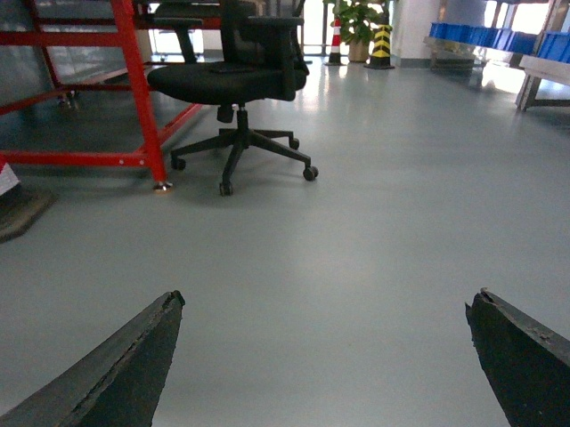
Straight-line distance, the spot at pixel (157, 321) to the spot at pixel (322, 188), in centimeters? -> 140.3cm
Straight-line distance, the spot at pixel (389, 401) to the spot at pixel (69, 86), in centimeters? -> 294.2cm
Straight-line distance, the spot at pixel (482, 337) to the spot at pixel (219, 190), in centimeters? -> 140.1cm
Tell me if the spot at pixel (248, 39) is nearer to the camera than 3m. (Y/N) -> Y
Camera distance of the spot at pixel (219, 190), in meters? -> 1.443m
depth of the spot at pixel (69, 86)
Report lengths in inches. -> 101.7in
